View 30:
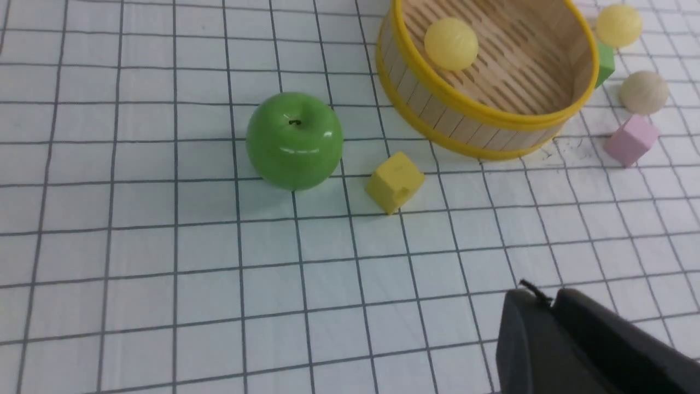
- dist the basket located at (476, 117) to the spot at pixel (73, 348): 365 mm.
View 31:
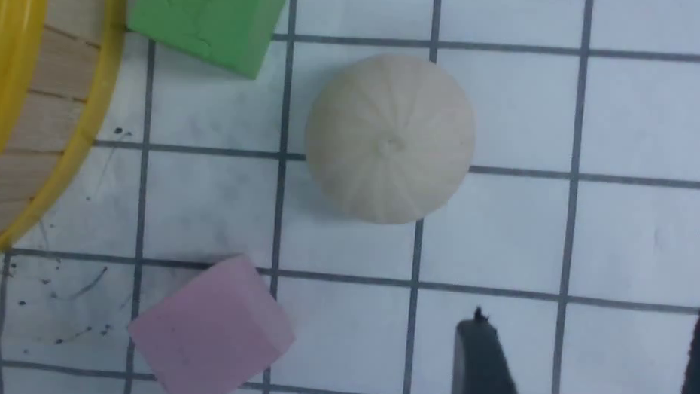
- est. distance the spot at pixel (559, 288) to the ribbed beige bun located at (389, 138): 83 mm.
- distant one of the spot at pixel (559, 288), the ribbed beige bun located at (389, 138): The spot at pixel (559, 288).
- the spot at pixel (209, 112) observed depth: 237 mm.
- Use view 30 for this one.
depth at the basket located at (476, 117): 443 mm.
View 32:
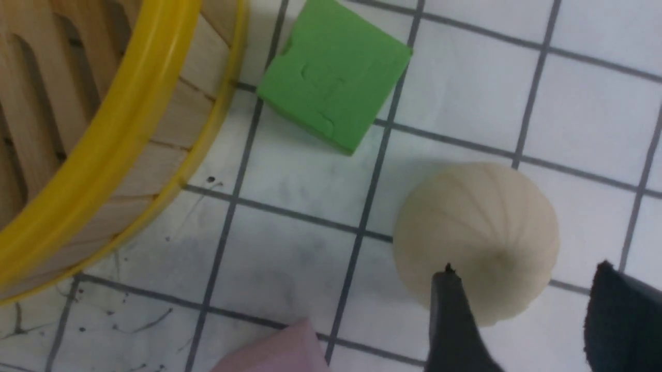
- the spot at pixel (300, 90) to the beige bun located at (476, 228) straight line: 66 mm.
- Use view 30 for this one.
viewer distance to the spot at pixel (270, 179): 401 mm.
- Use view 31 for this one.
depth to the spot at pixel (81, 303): 241 mm.
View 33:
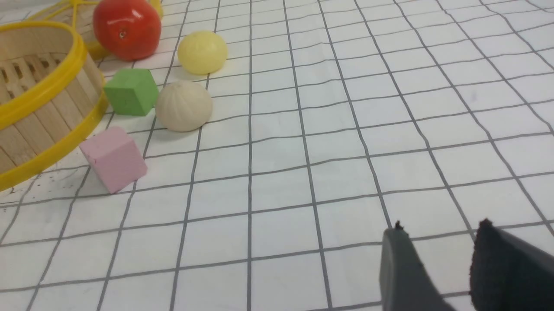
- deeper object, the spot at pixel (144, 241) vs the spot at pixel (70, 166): The spot at pixel (70, 166).
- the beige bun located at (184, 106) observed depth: 351 mm.
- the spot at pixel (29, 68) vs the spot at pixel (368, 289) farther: The spot at pixel (29, 68).
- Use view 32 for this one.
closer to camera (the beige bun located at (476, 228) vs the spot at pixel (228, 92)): The beige bun located at (476, 228).
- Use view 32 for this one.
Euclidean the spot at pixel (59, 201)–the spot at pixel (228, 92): 74 mm.
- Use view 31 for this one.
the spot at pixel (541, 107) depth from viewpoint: 229 mm.
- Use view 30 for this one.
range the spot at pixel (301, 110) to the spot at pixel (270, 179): 61 mm.
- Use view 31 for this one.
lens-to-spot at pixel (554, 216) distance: 228 mm.
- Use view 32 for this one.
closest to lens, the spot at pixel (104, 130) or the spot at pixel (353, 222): The spot at pixel (104, 130).
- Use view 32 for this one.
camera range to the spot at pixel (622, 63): 176 mm.
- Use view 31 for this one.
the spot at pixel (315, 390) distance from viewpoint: 235 mm.
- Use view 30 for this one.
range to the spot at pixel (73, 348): 341 mm.
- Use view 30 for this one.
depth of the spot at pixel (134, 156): 417 mm.
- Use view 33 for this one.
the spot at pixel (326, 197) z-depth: 290 mm.
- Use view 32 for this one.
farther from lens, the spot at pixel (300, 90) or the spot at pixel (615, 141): The spot at pixel (615, 141).
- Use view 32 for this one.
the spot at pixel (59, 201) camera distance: 110 mm.
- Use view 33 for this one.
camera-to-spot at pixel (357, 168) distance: 307 mm.
